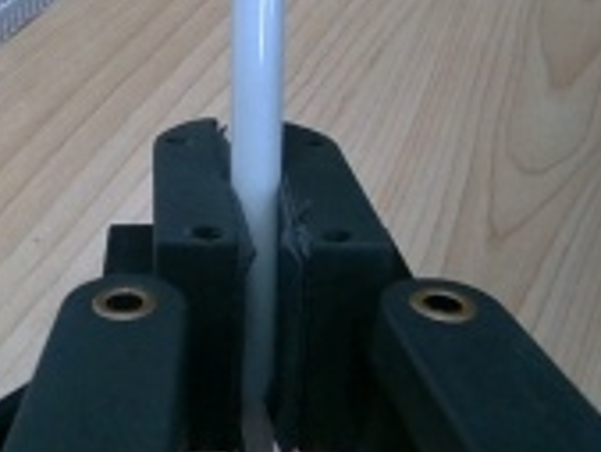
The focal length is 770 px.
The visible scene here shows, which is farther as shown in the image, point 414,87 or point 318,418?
point 414,87

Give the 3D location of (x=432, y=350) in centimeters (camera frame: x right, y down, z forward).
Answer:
(1.2, 1.1, 7.2)

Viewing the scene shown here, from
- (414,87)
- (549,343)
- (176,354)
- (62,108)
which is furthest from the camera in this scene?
(414,87)

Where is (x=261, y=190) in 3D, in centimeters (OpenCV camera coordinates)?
(-0.5, -0.4, 9.1)

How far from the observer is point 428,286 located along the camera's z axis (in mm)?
82

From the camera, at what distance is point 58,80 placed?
240 millimetres

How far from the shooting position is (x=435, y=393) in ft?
0.220

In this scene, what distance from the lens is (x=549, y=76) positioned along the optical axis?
0.262m

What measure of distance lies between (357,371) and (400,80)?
182mm

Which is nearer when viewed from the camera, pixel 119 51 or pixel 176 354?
pixel 176 354

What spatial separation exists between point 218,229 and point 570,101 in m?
0.201

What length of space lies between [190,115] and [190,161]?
14.2 centimetres

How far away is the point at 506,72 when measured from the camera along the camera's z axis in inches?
10.33

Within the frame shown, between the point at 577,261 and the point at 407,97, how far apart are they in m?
0.072

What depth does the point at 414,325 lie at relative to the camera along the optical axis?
0.076 m

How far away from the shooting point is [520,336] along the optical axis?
0.075 metres

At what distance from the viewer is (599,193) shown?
9.09 inches

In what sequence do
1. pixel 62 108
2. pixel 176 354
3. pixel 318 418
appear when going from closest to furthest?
pixel 176 354 → pixel 318 418 → pixel 62 108

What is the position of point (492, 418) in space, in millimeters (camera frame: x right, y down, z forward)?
(15, 15, 64)

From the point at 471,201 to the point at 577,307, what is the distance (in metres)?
0.040

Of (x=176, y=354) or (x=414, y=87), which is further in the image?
(x=414, y=87)

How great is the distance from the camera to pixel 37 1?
264 millimetres

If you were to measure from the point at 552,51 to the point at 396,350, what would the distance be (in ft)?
0.730
